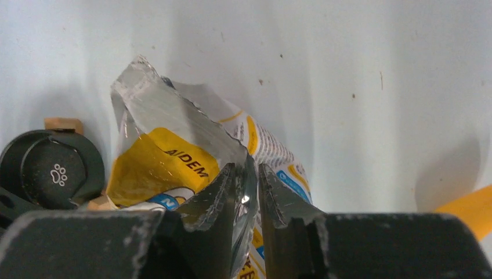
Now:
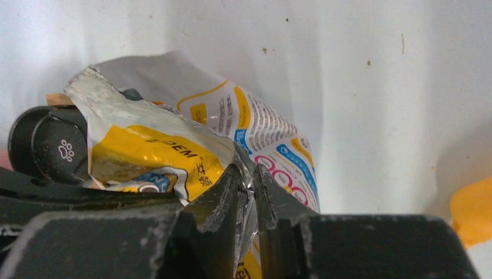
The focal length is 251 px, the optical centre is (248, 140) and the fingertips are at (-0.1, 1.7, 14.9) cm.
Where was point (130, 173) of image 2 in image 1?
[145, 193]
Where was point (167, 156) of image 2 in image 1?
[181, 175]
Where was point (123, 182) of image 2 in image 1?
[137, 203]
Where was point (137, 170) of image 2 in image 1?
[152, 189]
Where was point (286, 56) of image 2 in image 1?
[280, 87]
